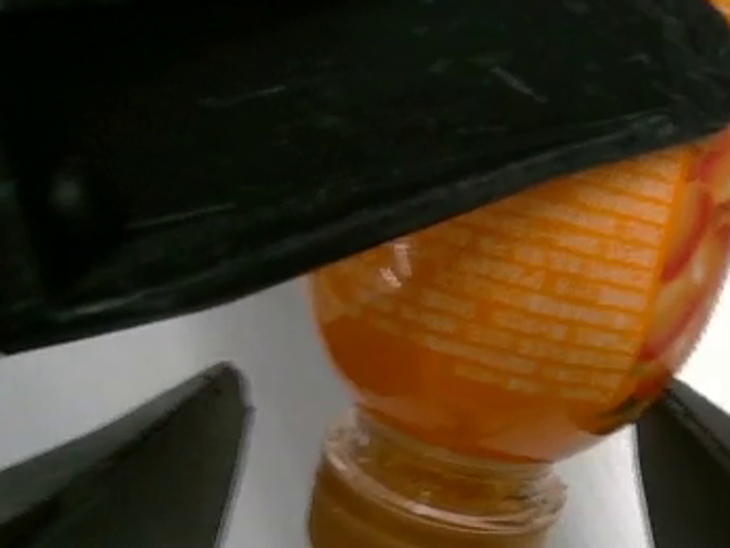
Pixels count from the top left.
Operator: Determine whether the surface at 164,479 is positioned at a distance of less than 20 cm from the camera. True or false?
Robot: True.
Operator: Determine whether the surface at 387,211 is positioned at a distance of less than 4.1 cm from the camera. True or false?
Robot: False.
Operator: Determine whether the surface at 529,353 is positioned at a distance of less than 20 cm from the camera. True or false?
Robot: True.
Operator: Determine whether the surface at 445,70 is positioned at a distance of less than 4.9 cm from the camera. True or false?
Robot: False.
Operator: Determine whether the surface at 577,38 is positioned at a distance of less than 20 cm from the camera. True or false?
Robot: True.
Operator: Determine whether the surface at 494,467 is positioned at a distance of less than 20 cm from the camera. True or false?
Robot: True.
